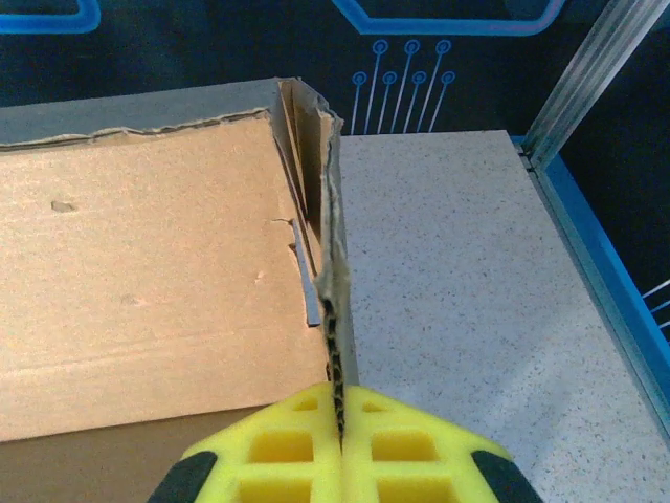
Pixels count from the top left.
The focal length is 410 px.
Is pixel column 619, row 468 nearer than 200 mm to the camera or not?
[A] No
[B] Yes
A

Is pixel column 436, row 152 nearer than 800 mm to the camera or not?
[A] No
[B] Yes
B

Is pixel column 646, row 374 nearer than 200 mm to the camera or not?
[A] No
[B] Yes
A

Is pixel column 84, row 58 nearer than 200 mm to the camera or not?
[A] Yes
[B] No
B

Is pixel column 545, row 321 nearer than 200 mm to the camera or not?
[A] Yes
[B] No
B

